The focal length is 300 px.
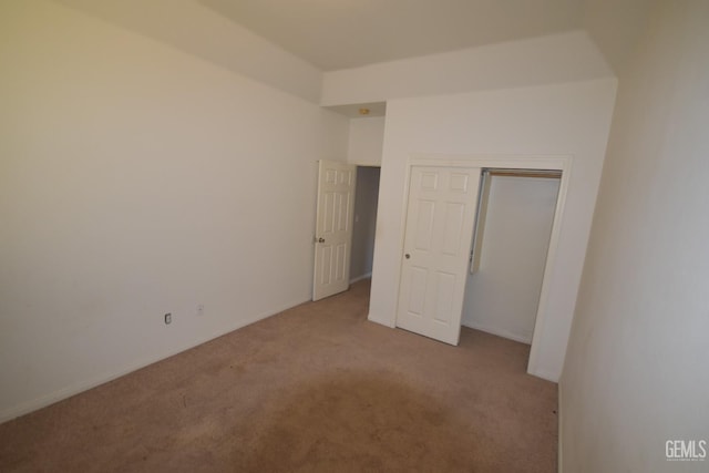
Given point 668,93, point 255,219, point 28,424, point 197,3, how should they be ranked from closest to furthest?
point 668,93 < point 28,424 < point 197,3 < point 255,219

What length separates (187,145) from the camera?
2730 mm

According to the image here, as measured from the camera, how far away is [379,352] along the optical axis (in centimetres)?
318

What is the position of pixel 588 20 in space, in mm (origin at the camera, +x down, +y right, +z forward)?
(-1548, 1678, 2121)

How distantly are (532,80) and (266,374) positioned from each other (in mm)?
3602

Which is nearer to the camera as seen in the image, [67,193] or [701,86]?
[701,86]

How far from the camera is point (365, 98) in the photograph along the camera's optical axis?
3619 mm

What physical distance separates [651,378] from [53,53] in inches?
135

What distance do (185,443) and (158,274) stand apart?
1.43 meters

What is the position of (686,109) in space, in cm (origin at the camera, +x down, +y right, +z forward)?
(-43, 112, 100)

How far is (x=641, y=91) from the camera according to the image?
5.49 ft

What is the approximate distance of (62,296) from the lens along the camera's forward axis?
2152 mm

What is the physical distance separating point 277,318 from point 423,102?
3.15 m

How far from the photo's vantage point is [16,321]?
1975 millimetres

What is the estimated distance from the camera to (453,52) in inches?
113

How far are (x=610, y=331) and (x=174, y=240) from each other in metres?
3.20

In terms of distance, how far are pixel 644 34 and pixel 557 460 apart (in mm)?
2758

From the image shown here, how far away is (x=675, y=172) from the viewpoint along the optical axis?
39.6 inches

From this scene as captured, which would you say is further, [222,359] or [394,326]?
[394,326]

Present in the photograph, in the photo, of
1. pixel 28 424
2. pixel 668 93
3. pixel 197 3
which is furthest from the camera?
pixel 197 3

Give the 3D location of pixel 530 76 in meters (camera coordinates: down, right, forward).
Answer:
(-1.45, 1.59, 2.69)

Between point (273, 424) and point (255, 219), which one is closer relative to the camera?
point (273, 424)

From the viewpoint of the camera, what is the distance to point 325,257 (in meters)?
4.49
